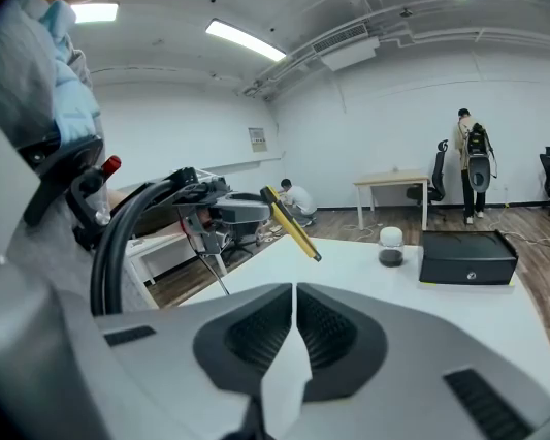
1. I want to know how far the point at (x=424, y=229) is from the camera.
1.46 meters
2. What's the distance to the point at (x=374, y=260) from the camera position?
0.44 meters
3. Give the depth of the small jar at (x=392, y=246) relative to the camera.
0.37 meters
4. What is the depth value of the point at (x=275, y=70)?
2.21 meters
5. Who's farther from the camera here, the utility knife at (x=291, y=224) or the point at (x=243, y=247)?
The point at (x=243, y=247)
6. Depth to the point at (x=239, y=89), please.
2.56 meters
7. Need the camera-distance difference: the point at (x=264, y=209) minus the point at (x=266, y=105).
-2.99 meters
